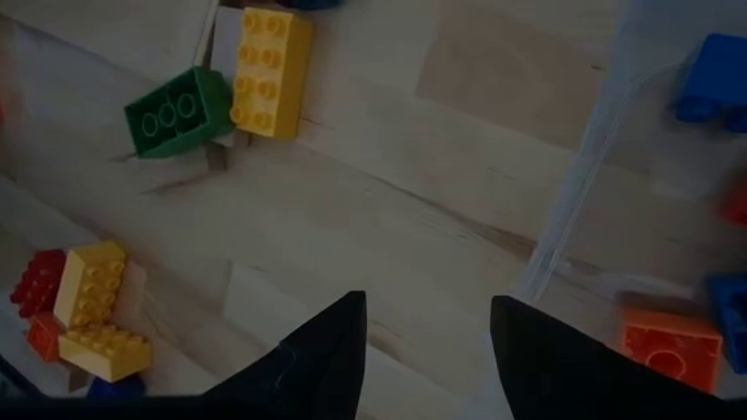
Operator: depth check: the small orange studded brick near x=672, y=349 vs the green studded brick near x=177, y=116, which is farther
[A] the green studded brick [B] the small orange studded brick
Robot: [A]
Operator: How broad is the green studded brick near x=177, y=116?
[A] 0.069 metres [B] 0.038 metres
Robot: [B]
